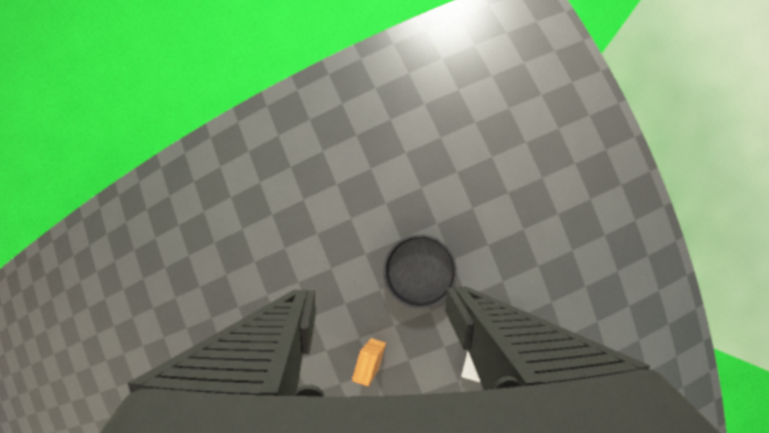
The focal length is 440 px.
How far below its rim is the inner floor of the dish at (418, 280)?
1.7 cm
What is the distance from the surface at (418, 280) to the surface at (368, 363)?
11.1 cm
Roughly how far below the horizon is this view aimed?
81 degrees
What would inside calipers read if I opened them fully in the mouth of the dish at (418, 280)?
7.6 cm
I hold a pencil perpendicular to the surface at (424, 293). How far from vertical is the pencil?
1 degree
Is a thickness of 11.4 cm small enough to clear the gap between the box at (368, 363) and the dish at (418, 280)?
no
